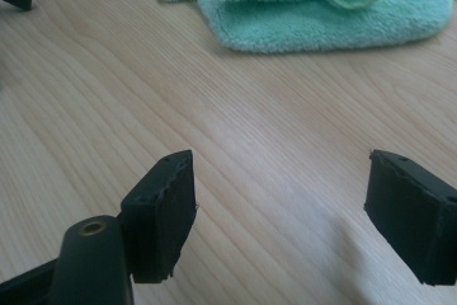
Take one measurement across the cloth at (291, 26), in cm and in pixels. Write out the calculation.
Physical size ≈ 15.6 cm
Edges: (208, 26), (444, 26)
Apparent size = 444 − 208 = 236 px
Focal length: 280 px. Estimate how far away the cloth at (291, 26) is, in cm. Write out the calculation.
Depth = focal length × physical size ÷ apparent size = 280 × 15.6 ÷ 236 = 18.5 cm
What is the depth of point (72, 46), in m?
0.22
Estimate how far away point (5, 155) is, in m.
0.17
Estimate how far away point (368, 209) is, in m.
0.11
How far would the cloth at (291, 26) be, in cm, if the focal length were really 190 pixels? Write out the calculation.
Depth = focal length × physical size ÷ apparent size = 190 × 15.6 ÷ 236 = 12.6 cm
